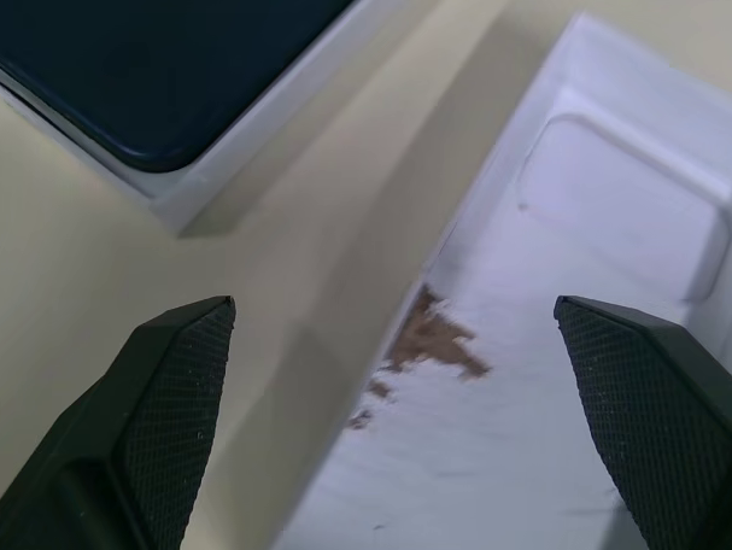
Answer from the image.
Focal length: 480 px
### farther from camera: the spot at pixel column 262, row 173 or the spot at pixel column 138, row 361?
the spot at pixel column 262, row 173

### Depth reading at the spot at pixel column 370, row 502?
about 130 millimeters

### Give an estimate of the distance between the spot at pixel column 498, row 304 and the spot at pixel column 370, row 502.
about 72 millimeters

